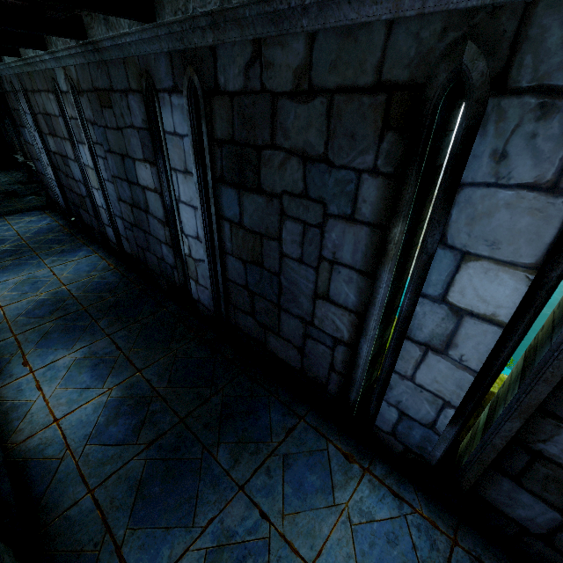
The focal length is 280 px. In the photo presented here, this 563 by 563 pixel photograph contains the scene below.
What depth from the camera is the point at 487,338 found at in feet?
6.81

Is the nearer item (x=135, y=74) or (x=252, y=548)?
(x=252, y=548)

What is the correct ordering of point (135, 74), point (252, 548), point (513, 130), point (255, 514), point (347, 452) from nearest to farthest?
point (513, 130) → point (252, 548) → point (255, 514) → point (347, 452) → point (135, 74)

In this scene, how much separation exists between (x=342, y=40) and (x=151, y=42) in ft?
8.31

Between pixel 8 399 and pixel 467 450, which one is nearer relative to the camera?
pixel 467 450

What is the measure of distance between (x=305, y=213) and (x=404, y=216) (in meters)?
0.93

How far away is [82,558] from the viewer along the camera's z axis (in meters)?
2.48

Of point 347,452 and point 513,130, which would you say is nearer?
point 513,130

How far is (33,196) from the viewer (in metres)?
14.3

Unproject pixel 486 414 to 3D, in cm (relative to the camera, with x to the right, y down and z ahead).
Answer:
(199, 129, 272)

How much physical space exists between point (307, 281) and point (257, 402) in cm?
190

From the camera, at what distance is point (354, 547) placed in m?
2.59

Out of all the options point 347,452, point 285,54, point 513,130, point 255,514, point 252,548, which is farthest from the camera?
point 347,452

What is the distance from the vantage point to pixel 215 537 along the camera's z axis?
2629 mm

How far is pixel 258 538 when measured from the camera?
2.62 meters

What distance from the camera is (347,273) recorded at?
8.80 ft

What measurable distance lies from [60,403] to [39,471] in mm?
865

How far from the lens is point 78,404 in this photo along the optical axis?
3727 mm

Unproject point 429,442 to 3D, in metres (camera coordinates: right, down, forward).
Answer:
(1.49, 1.62, 2.82)

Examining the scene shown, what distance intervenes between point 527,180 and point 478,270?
0.60 m

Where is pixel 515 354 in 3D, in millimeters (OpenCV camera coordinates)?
(25876, 8138, 31188)

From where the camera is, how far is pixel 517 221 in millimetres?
1702

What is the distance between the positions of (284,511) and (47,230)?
9.84 meters
